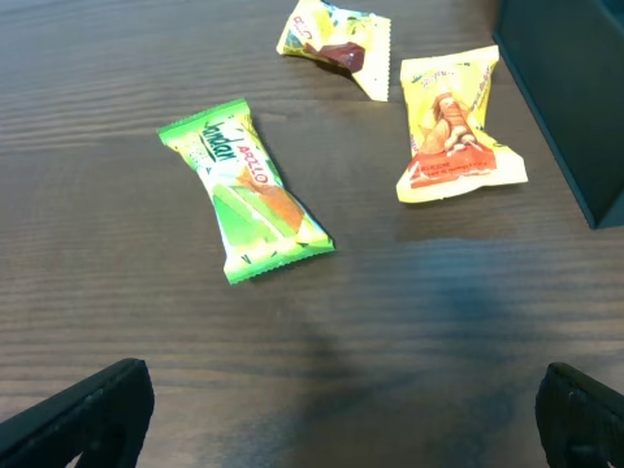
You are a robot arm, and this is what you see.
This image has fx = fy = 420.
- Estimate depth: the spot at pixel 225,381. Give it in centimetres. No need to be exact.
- Approx. 20 centimetres.
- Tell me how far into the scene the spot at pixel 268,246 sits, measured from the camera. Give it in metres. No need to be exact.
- Approx. 0.21 metres.
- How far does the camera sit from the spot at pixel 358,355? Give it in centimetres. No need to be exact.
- Approx. 20 centimetres.
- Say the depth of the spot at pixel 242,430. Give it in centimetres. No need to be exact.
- Approx. 19 centimetres.
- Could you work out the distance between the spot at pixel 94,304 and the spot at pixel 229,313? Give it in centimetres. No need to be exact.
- Approx. 8 centimetres.
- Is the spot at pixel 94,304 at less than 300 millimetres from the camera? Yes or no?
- Yes.
